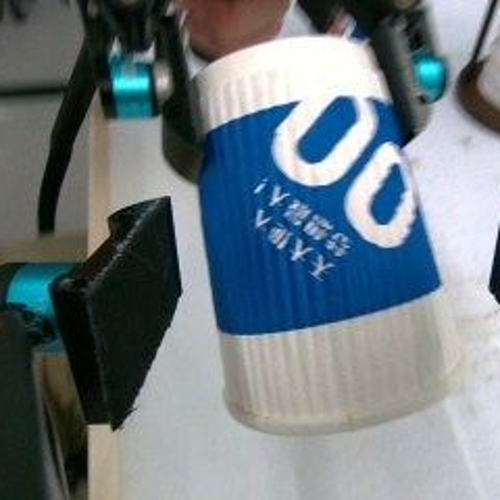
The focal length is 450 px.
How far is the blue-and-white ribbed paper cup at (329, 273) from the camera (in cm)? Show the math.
Actual size ≈ 9.8 cm
Edges: (298, 38), (350, 428)
Size in pixels = √((350 − 298)² + (428 − 38)²) = 393 px
Distance from the camera = focal length × actual size / size in pixels = 450 × 9.8 / 393 = 11.2 cm
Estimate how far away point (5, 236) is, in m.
1.016
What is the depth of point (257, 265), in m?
0.110
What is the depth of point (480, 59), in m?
0.404
